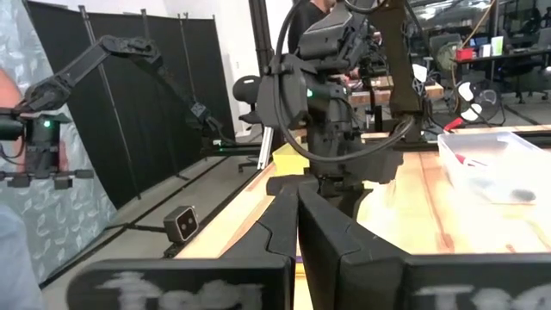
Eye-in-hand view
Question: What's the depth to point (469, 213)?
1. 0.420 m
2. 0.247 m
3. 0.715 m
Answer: 1.

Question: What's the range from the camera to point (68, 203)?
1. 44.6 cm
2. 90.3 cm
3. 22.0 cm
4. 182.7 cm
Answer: 4.

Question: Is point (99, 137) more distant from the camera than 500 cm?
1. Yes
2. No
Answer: 2.

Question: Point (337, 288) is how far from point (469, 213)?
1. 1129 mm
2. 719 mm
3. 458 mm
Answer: 3.

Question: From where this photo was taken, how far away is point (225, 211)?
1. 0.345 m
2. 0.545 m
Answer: 2.

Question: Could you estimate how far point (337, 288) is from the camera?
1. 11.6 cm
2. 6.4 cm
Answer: 2.

